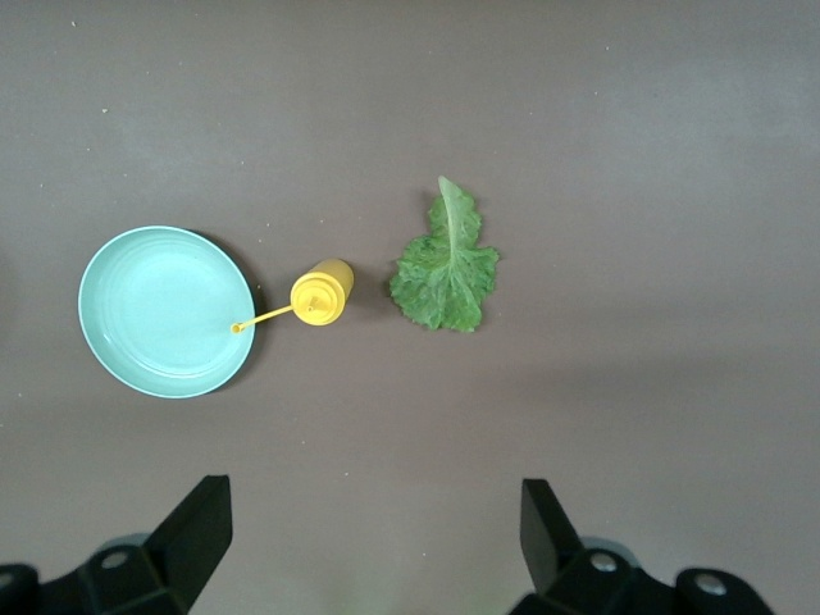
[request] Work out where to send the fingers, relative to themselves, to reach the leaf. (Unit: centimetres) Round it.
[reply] right: 4, up: 4, forward: 40
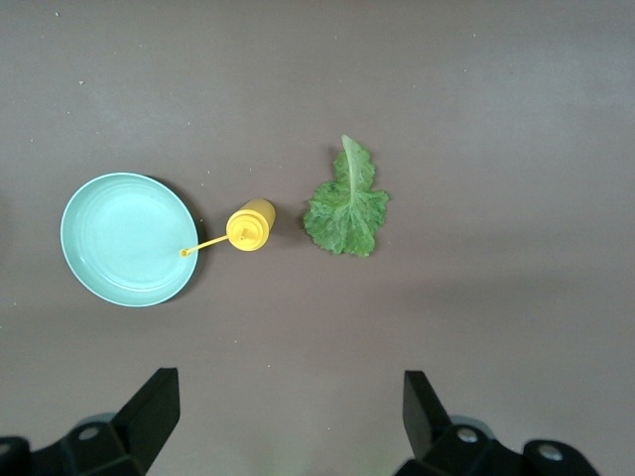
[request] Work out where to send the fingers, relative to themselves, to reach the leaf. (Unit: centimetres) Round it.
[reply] right: 5, up: 5, forward: 39
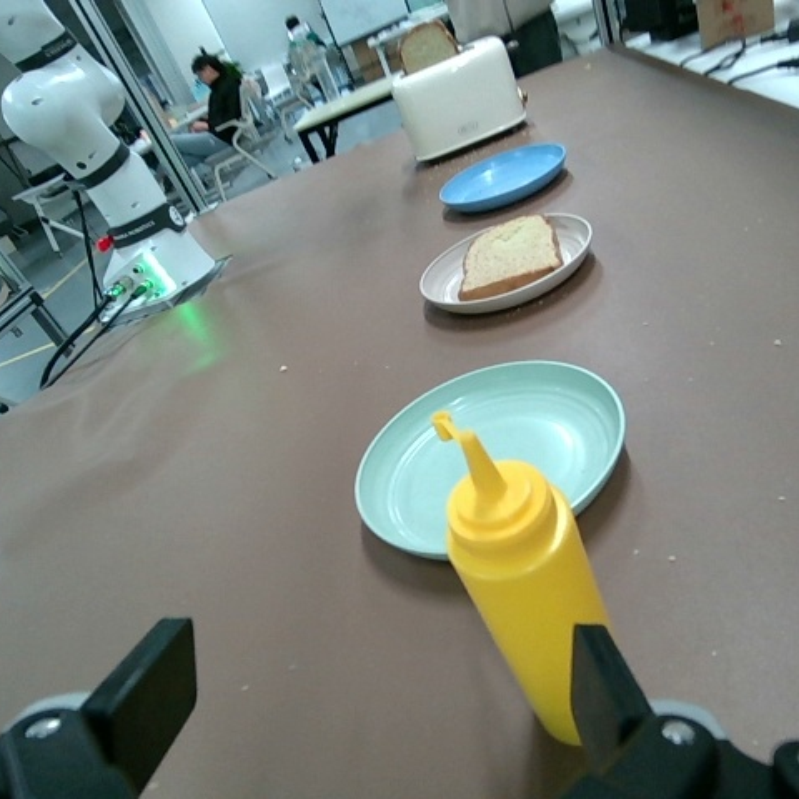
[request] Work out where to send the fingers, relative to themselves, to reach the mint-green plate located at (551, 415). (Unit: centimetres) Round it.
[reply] right: 10, up: 1, forward: 33
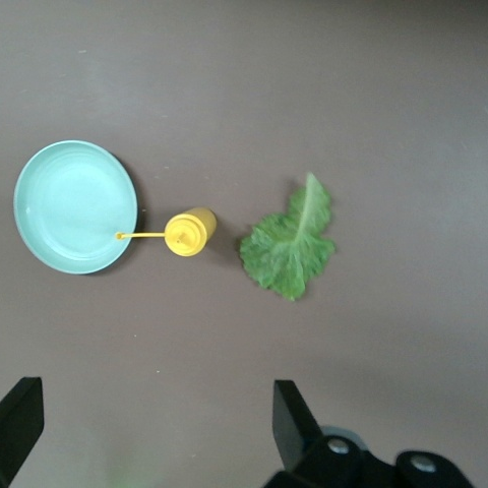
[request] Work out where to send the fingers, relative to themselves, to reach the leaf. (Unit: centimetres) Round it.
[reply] right: 15, up: 1, forward: 37
